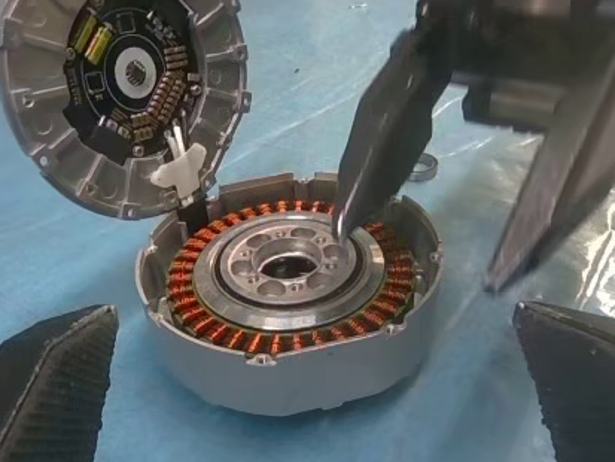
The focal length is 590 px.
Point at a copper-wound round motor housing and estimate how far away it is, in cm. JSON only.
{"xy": [264, 339], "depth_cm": 16.0}
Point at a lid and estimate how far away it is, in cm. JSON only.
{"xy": [122, 51], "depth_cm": 18.1}
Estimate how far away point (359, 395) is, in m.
0.159
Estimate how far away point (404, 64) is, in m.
0.164
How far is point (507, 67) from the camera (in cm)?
16.4
